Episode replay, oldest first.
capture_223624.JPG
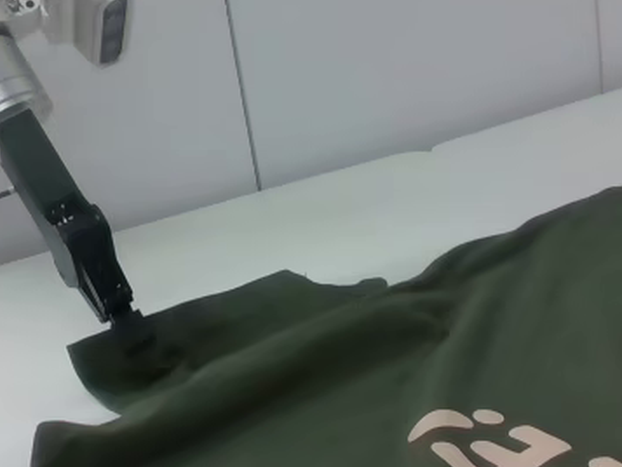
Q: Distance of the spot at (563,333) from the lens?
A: approximately 554 mm
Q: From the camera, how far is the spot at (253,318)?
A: approximately 641 mm
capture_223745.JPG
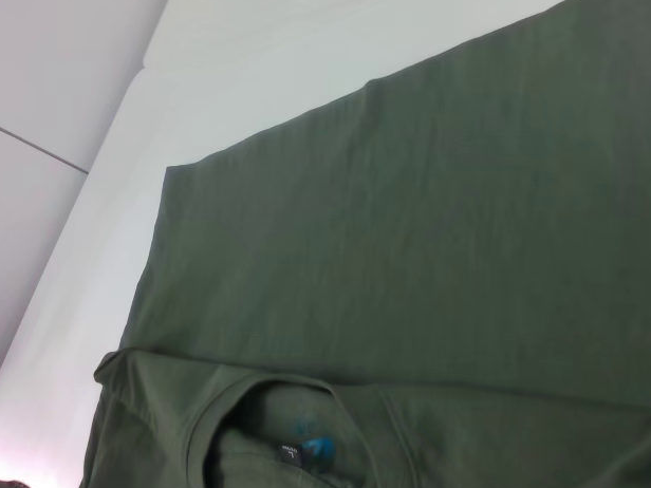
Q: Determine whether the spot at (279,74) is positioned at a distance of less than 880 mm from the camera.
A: yes
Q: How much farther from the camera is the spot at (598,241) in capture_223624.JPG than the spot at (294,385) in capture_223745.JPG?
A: 264 mm
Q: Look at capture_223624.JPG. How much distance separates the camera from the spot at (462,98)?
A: approximately 1031 mm
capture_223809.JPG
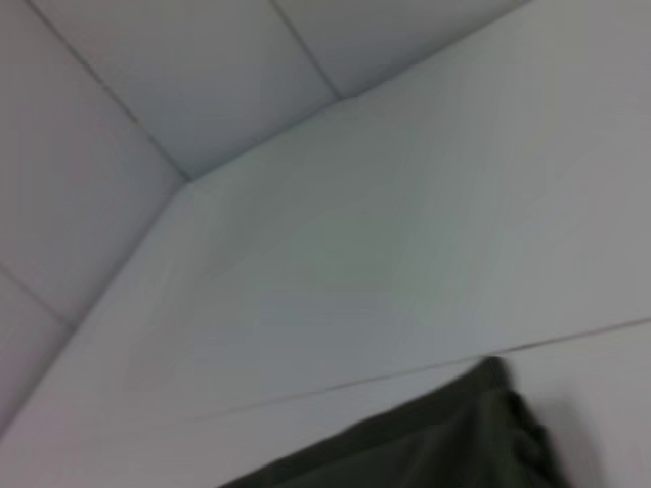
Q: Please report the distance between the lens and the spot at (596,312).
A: approximately 353 mm
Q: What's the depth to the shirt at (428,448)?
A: approximately 346 mm
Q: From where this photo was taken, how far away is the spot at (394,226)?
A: approximately 569 mm
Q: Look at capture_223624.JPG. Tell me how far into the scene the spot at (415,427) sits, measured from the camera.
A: approximately 481 mm
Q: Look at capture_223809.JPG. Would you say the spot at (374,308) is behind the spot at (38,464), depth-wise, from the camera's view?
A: no
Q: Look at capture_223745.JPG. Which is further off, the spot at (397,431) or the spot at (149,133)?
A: the spot at (149,133)
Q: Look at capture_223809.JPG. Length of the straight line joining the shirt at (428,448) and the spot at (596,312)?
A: approximately 122 mm
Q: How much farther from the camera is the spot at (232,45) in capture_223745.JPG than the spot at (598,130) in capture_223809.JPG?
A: 206 mm
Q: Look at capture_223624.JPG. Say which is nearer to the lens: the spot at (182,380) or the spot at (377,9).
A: the spot at (182,380)
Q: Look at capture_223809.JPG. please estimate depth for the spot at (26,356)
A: approximately 857 mm
